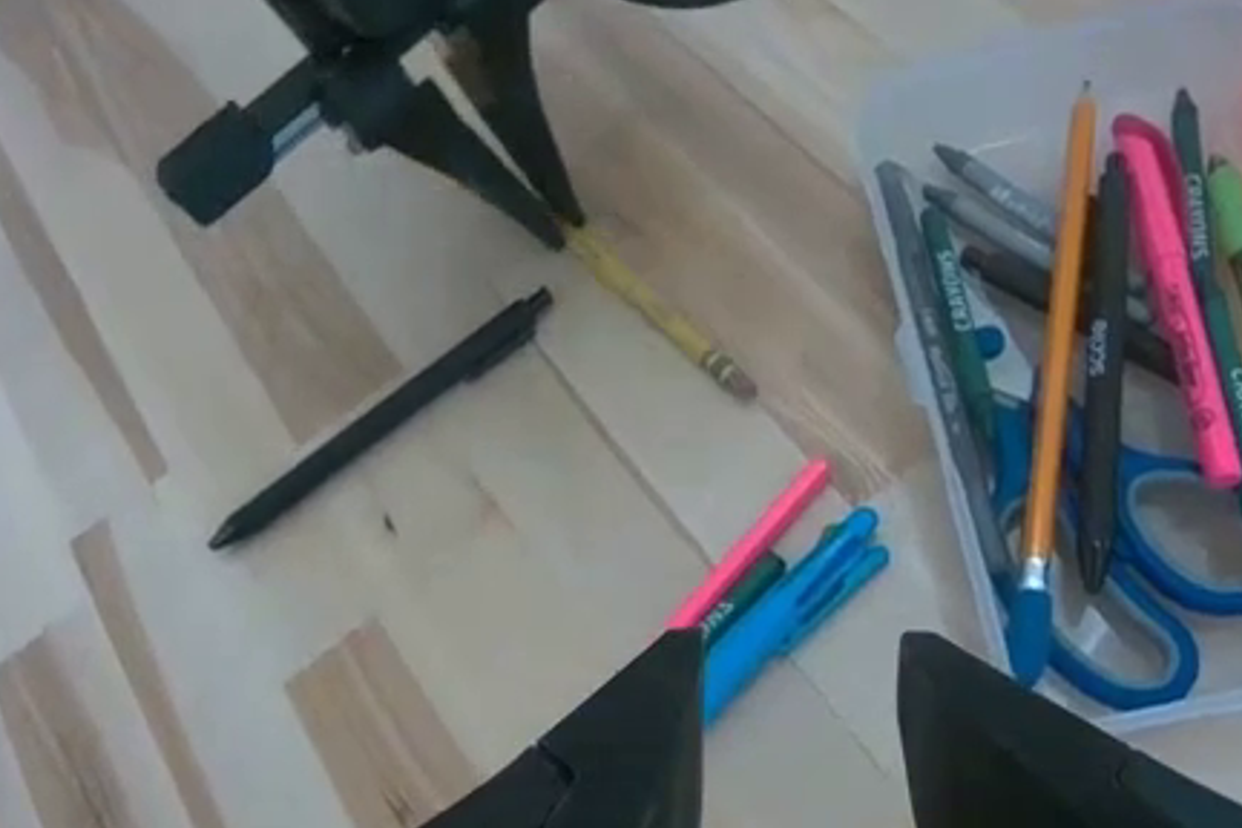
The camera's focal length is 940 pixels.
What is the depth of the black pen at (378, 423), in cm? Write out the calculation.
Actual span ≈ 14.4 cm
Edge pixels: (211, 542), (551, 301)
Span in the image = √((551 − 211)² + (542 − 301)²) = 417 px
Depth = focal length × actual span ÷ span in the image = 940 × 14.4 ÷ 417 = 32.5 cm
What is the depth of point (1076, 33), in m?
0.30
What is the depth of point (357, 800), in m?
0.28
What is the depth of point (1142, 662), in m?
0.25
